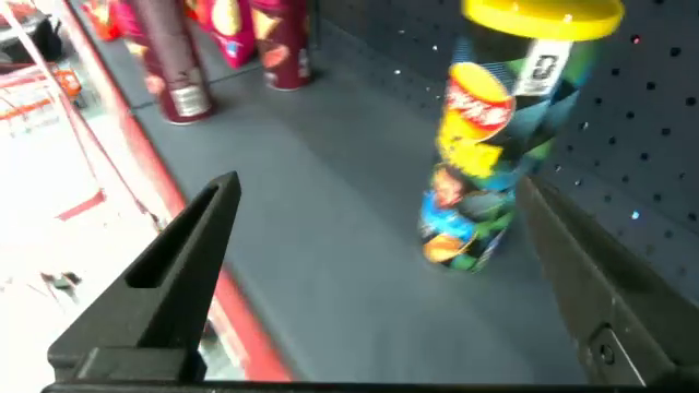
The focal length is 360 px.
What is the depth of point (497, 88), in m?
0.177
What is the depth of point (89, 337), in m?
0.065
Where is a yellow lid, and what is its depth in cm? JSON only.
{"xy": [544, 20], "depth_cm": 14.7}
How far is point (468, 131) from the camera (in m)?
0.201
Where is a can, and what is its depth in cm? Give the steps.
Location: (292, 66)
Opposite edges: (258, 47), (309, 39)
Span in pixels = √((309 − 258)² + (47 − 39)²) = 52 px
Physical span ≈ 6.4 cm
Distance = focal length × physical span ÷ span in pixels = 360 × 6.4 ÷ 52 = 44.3 cm
